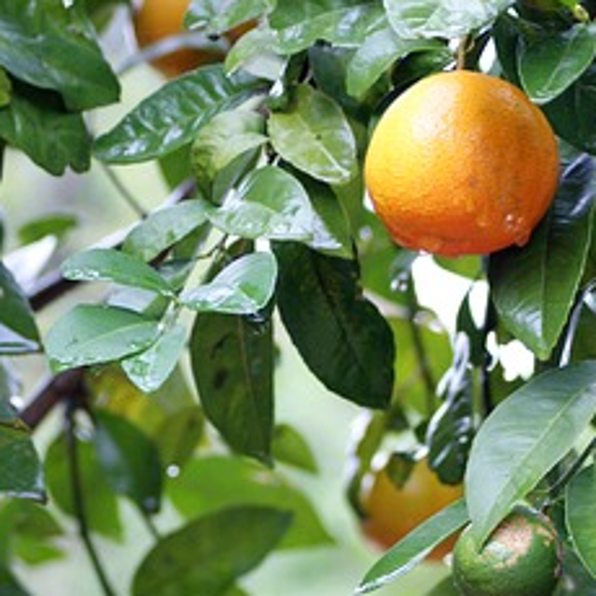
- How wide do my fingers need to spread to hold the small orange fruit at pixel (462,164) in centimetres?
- I'd estimate 6.3 cm.
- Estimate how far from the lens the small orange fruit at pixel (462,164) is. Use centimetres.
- About 95.0 cm.
